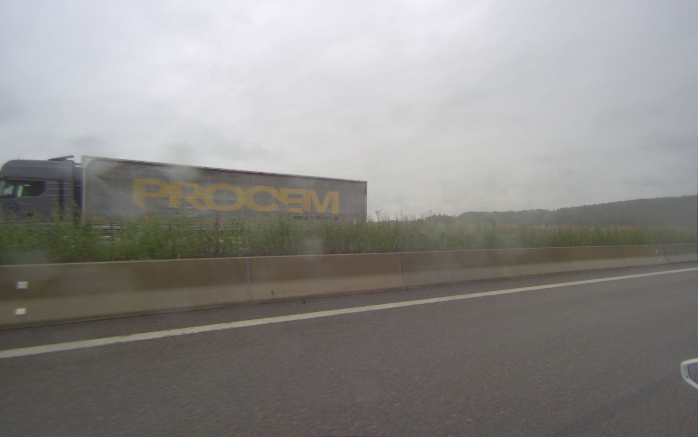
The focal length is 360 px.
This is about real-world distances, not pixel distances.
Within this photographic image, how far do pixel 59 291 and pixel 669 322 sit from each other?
9282 mm

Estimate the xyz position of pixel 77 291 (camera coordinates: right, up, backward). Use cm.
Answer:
(-408, -100, -533)

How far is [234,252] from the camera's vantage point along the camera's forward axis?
7555mm

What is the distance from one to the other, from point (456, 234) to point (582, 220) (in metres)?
7.42

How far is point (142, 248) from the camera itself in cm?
647

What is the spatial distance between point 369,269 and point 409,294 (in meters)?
1.02

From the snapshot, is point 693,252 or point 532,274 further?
point 693,252

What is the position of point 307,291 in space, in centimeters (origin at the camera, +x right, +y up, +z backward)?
(-86, -132, -698)

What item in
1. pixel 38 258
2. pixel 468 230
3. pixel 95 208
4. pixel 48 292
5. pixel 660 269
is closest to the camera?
pixel 48 292

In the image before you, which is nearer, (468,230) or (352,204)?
(468,230)

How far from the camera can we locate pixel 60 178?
1419cm

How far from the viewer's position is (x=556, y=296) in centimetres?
739

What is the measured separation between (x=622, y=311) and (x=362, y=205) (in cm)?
1558

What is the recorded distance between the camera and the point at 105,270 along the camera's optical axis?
5541 mm

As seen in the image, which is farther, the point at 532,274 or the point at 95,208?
the point at 95,208

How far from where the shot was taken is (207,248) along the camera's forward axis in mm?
7025

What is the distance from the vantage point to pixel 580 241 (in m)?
13.2

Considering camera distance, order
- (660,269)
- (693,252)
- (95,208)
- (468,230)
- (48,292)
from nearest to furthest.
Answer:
(48,292)
(468,230)
(660,269)
(95,208)
(693,252)

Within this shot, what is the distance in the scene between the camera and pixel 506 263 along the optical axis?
10.3m

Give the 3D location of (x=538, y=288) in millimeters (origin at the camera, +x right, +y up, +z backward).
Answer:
(4328, -1500, -8265)

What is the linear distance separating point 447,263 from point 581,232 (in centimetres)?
798

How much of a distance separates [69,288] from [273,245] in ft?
11.6

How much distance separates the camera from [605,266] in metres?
12.6
